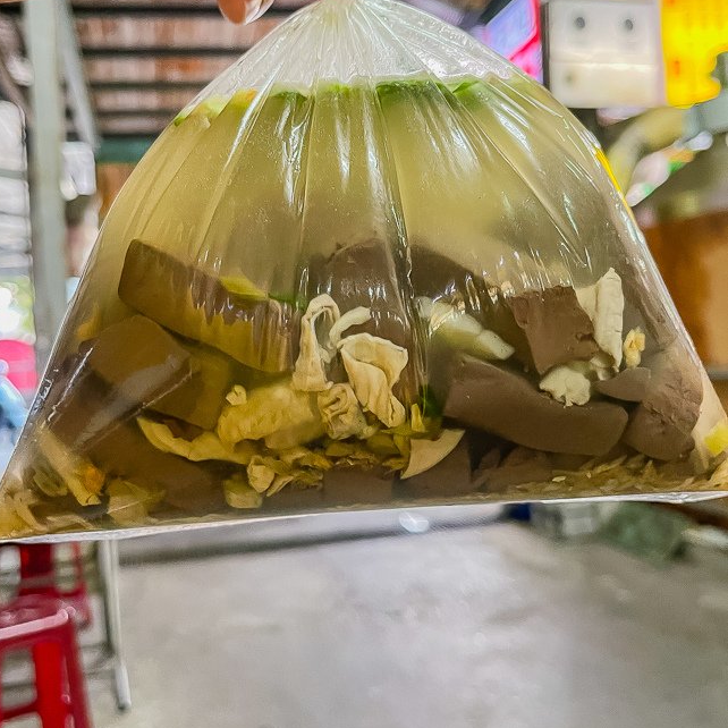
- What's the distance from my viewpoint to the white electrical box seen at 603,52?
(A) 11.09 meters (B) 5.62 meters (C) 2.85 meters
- (C) 2.85 meters
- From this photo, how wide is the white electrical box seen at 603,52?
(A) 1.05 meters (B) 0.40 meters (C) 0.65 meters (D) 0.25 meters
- (B) 0.40 meters
